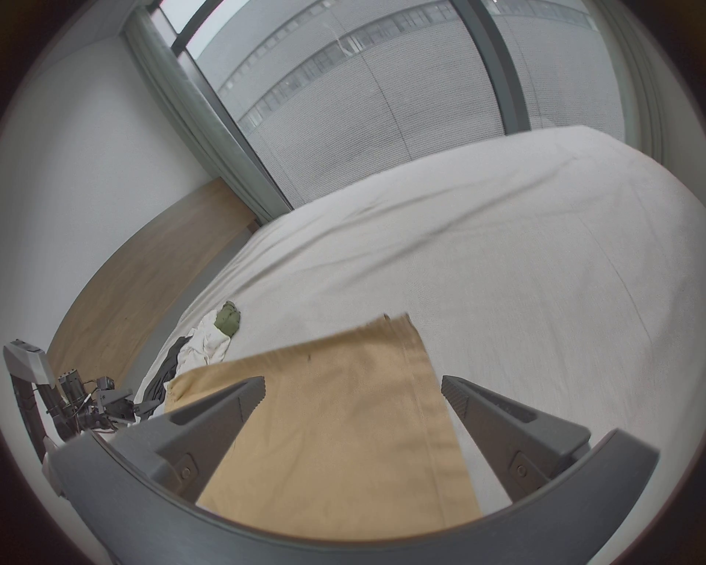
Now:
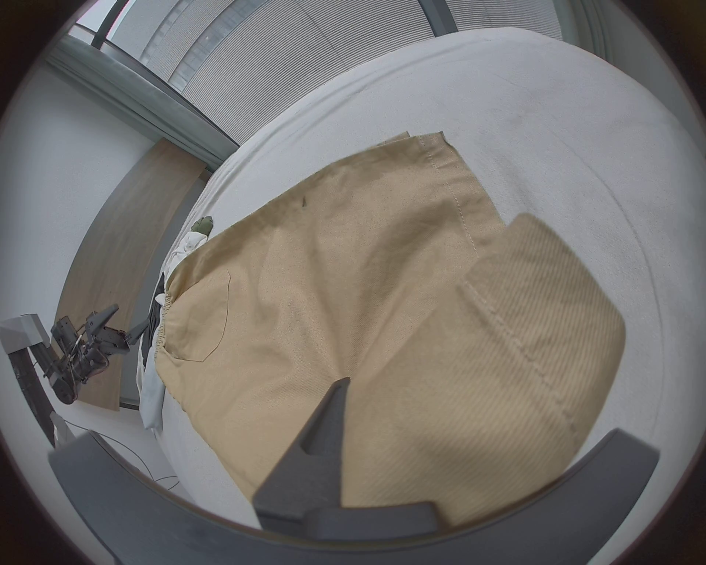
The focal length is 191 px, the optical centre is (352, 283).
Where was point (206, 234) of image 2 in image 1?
[228, 336]
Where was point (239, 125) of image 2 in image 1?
[295, 186]
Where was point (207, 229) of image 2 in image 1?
[230, 331]
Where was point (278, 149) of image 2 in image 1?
[328, 276]
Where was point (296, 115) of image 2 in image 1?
[356, 217]
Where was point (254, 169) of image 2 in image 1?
[296, 284]
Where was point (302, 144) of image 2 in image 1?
[360, 302]
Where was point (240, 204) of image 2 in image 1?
[271, 339]
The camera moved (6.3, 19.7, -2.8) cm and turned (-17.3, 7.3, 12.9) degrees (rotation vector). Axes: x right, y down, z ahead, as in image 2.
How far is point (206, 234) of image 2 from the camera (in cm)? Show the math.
In image 1: (228, 336)
Lens distortion: too large to triangulate
Depth ≈ 40.9 cm
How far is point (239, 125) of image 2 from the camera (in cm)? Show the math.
In image 1: (295, 186)
Lens distortion: too large to triangulate
Depth ≈ 87.4 cm
